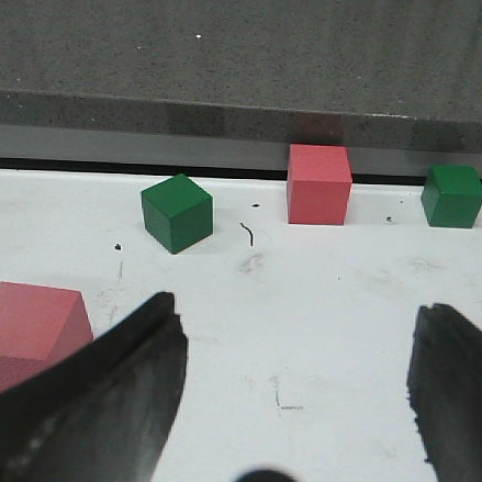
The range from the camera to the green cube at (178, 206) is 49.4 cm.
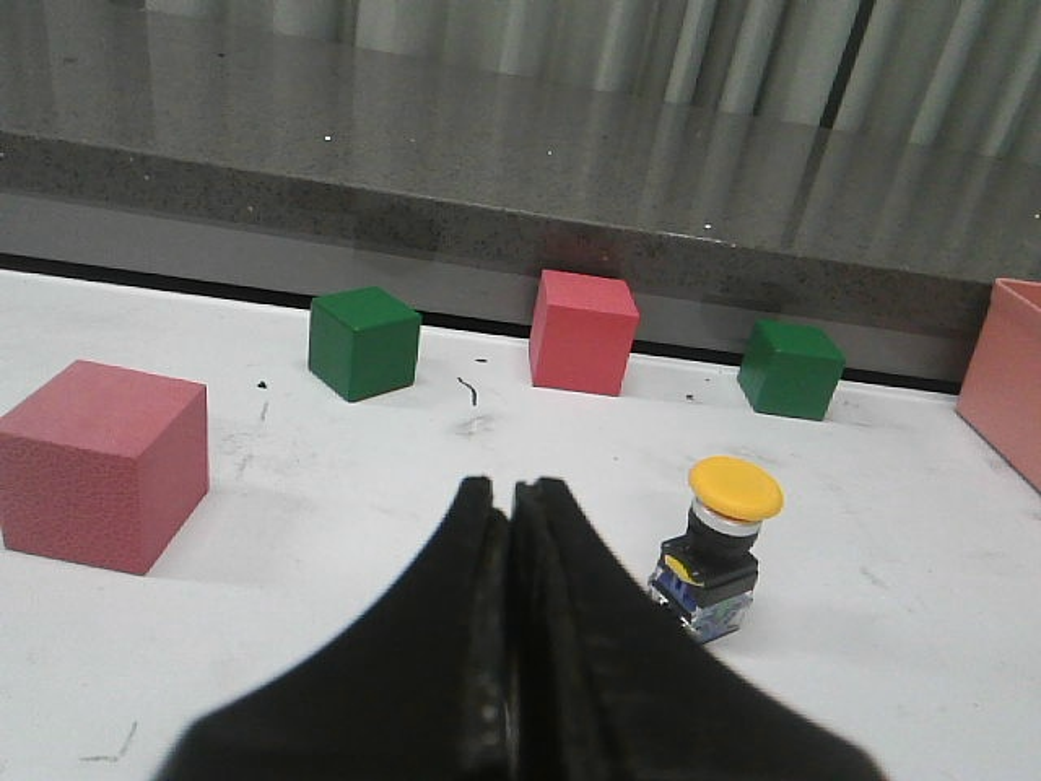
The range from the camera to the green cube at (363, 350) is 46.1 cm.
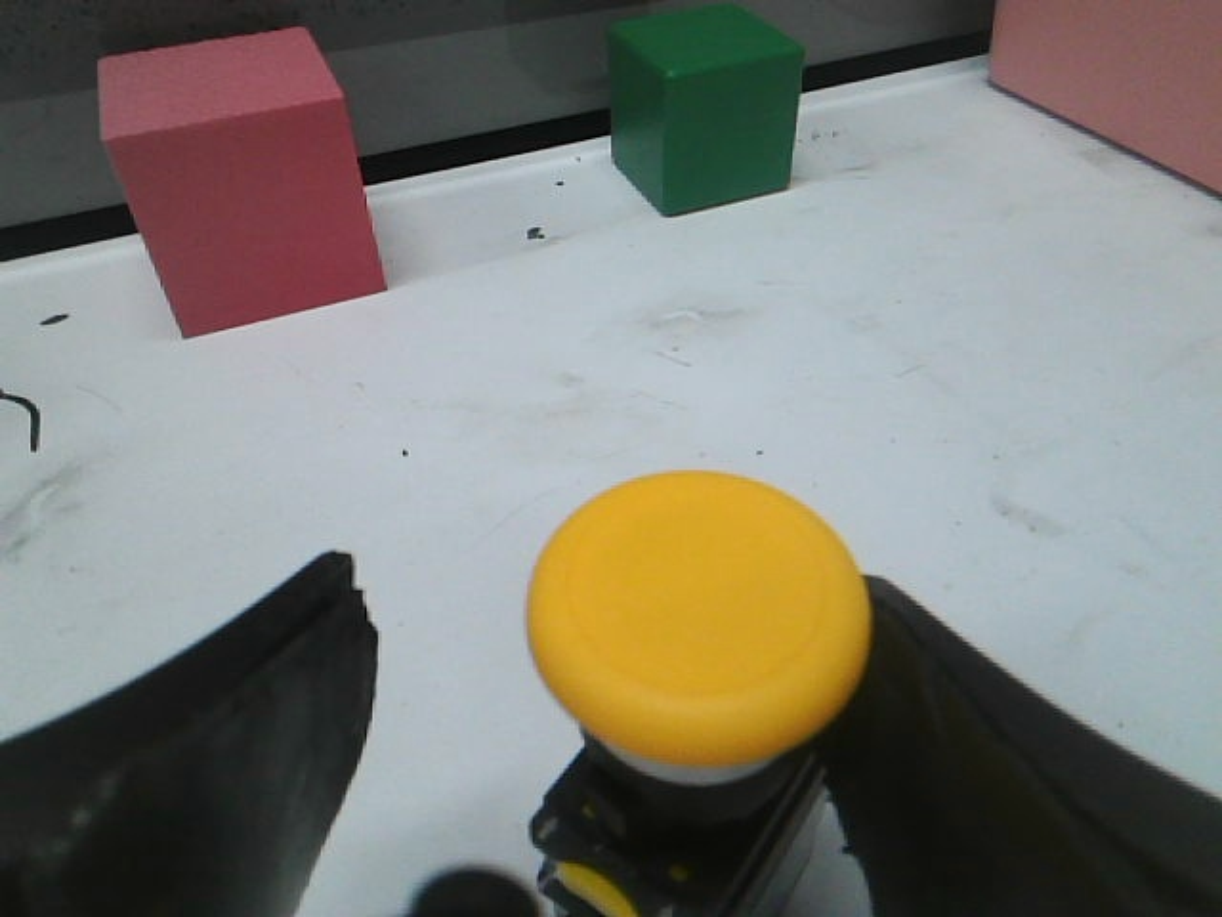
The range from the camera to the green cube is 29.1 cm.
